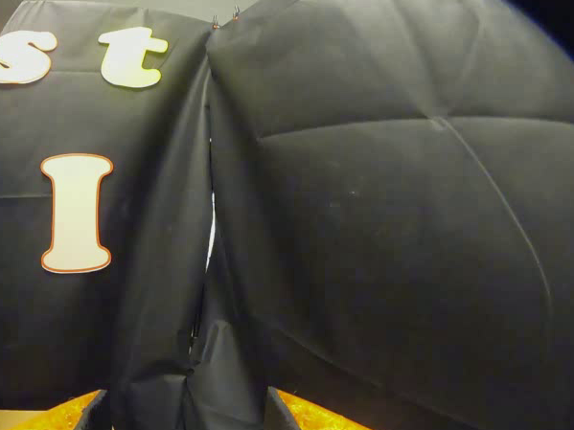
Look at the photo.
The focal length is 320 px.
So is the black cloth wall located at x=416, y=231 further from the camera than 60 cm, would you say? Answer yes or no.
No
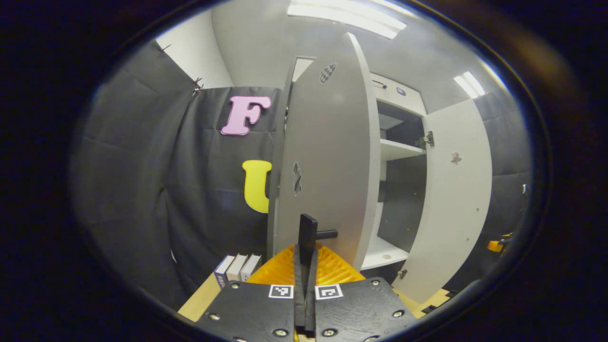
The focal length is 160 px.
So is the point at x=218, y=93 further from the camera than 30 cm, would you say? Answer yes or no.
Yes
